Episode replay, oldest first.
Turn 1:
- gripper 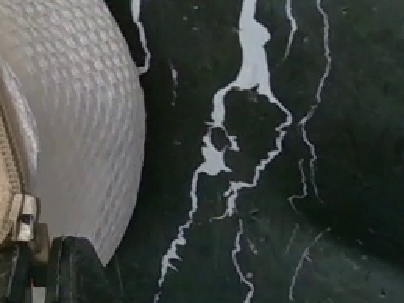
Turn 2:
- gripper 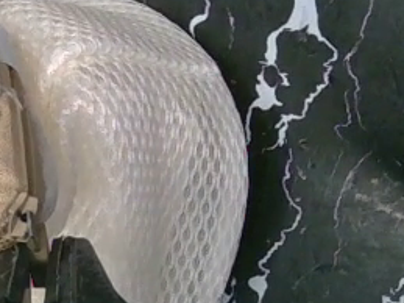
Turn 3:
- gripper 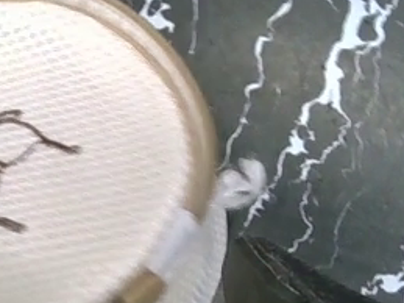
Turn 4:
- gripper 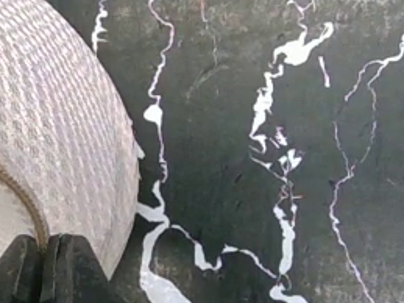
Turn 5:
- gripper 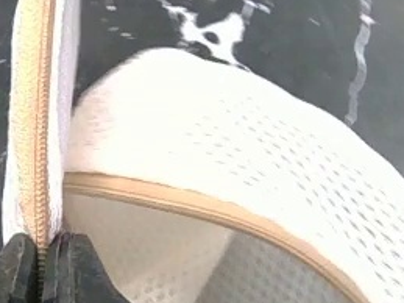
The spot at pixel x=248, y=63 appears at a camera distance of 0.300 m.
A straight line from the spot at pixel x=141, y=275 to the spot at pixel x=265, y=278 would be 0.054 m long.
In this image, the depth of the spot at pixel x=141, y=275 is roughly 0.207 m.
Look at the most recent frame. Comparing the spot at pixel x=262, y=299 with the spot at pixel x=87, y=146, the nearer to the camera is the spot at pixel x=87, y=146.
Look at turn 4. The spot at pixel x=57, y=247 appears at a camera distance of 0.136 m.
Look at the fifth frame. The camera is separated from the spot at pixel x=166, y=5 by 0.320 m.
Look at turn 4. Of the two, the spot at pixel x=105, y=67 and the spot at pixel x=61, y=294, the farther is the spot at pixel x=105, y=67.
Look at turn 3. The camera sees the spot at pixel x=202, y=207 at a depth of 0.234 m.
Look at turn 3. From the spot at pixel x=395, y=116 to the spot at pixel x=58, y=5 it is 0.174 m.
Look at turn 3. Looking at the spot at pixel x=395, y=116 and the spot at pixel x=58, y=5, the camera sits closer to the spot at pixel x=58, y=5.
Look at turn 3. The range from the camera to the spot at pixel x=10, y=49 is 0.258 m.
